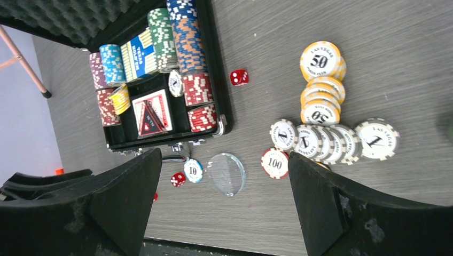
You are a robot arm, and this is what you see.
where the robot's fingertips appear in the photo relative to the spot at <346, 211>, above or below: above
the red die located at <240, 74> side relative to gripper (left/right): right
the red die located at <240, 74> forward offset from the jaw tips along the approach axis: 0.155 m
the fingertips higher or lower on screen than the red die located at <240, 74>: lower
